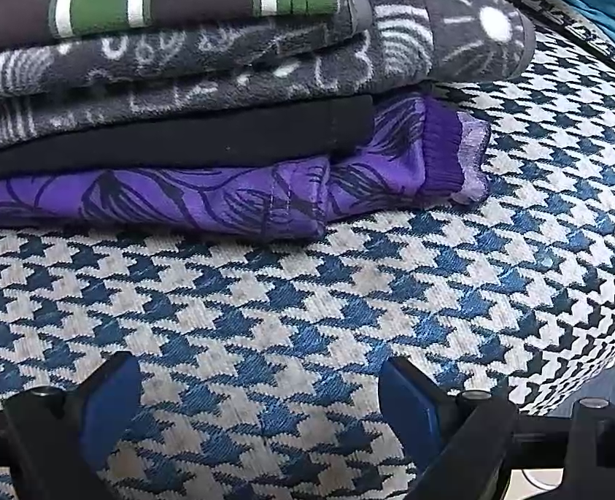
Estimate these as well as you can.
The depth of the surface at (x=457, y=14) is 21.7 cm.
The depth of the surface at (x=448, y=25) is 21.6 cm.
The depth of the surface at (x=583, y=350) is 27.0 cm.
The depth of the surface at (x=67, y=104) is 21.2 cm.
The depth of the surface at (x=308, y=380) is 21.5 cm.
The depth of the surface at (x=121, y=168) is 22.3 cm.
